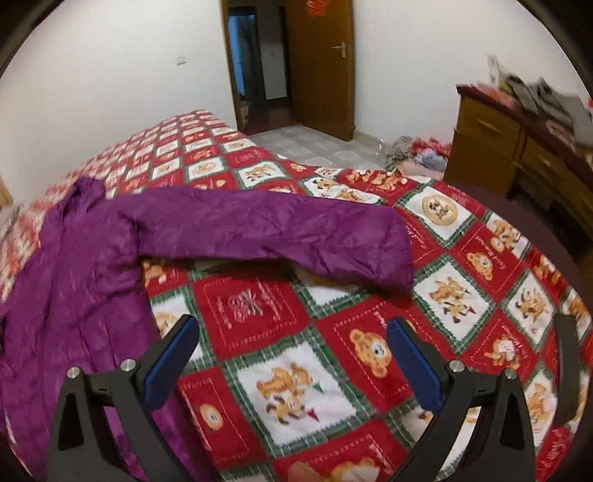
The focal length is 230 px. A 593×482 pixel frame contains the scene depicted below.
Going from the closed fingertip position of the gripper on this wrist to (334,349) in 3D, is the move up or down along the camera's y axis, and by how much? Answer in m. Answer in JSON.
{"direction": "down", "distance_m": 0.041}

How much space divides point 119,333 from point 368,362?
0.793 feet

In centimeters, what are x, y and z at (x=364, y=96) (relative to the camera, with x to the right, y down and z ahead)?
(66.4, -138.8, 157.8)

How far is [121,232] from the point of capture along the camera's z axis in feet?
0.86

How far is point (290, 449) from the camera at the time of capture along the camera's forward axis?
120mm

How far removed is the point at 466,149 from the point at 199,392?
110.4cm

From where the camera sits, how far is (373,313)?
0.612 ft

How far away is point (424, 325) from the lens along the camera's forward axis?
175 mm

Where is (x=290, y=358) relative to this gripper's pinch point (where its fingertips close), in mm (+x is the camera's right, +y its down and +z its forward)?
(0, 49, 43)

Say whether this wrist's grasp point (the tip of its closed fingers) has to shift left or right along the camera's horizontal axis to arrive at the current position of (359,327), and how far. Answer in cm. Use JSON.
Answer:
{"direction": "right", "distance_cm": 5.8}

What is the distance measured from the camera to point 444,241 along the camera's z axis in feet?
0.77

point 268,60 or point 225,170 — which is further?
point 268,60

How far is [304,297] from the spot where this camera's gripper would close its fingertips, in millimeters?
81

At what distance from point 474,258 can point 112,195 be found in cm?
72.1

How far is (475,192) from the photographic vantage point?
12.31 inches

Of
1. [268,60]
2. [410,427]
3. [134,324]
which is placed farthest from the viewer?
[268,60]

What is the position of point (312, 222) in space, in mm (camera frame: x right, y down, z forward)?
(27, -36, 257)

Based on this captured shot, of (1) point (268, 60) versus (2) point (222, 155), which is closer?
(2) point (222, 155)

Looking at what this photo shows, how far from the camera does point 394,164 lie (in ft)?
4.61

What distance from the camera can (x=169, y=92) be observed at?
1468 mm

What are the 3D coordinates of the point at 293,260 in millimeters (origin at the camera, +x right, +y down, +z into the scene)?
(4, 6, 211)

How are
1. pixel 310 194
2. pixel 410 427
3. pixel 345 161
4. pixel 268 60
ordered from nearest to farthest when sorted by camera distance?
pixel 410 427
pixel 310 194
pixel 345 161
pixel 268 60

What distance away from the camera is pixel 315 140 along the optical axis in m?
2.10

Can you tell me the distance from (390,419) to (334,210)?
0.22m

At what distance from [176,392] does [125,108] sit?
2269 mm

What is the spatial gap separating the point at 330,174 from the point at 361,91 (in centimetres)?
182.0

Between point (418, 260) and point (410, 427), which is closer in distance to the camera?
point (410, 427)
